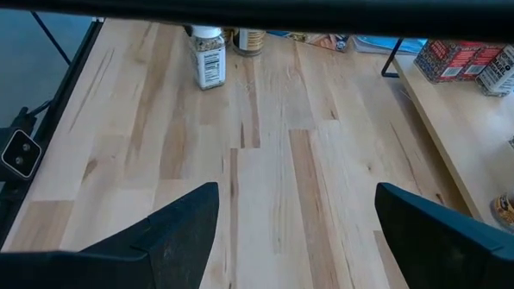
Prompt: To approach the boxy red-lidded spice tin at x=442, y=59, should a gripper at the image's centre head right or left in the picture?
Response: right

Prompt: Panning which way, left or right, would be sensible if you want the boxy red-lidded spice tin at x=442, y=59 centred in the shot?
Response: right

